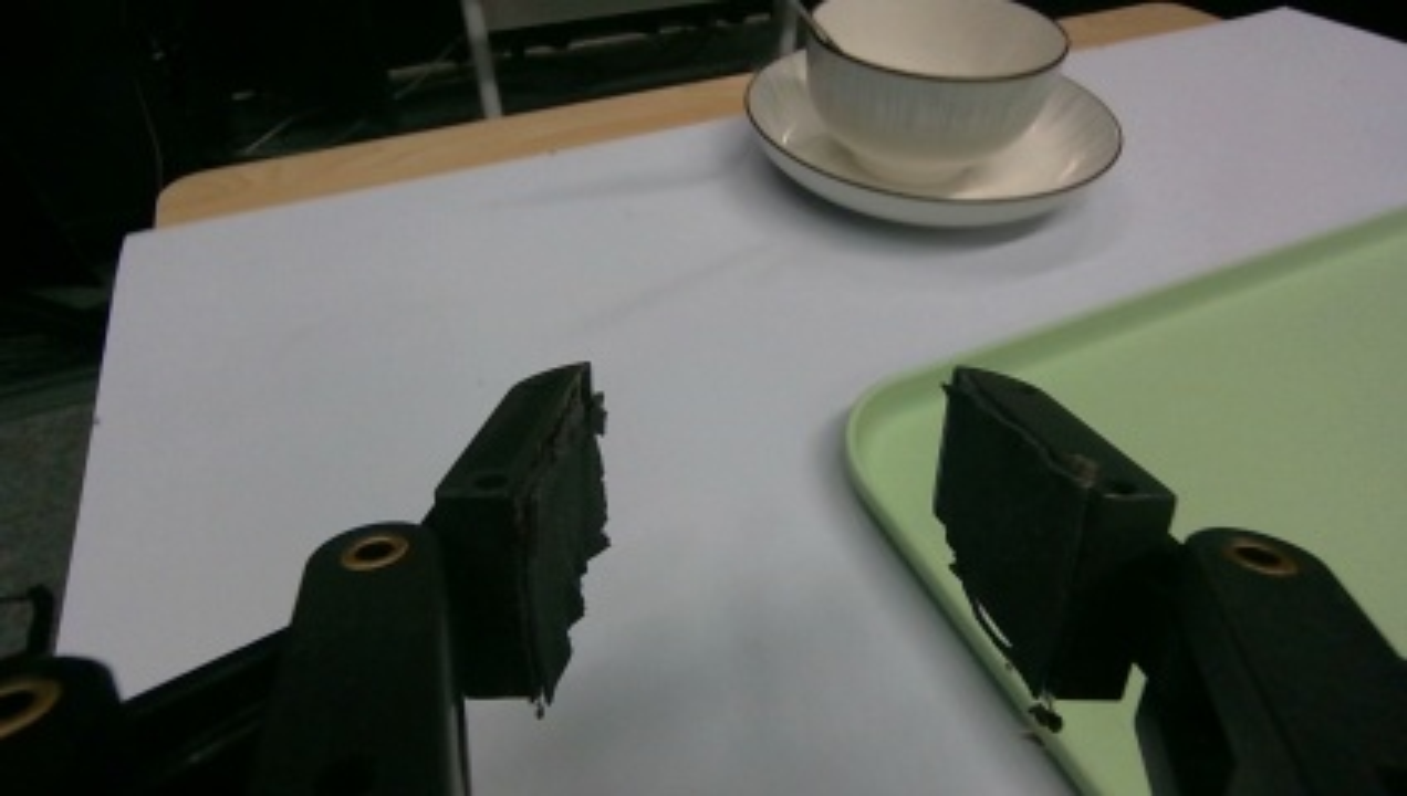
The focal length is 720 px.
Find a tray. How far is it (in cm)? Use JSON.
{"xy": [1232, 373], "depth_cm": 26.8}
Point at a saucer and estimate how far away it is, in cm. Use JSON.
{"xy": [1013, 174], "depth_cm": 34.9}
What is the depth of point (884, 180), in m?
0.346
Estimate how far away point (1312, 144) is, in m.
0.405
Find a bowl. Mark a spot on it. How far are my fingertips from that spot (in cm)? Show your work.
Where the fingertips would meet: pixel (765, 446), depth ≈ 11.4 cm
Bowl: pixel (910, 44), depth ≈ 36.3 cm
Forward = object depth - fingertip depth = 36.3 - 11.4 = 24.9 cm
Right of the fingertips ≈ 9.5 cm
Down from the fingertips ≈ -18.7 cm
Total distance = sqrt(forward^2 + right^2 + down^2) = sqrt(24.9^2 + 9.5^2 + (-18.7)^2) = 32.6 cm
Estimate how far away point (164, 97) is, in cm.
117.2
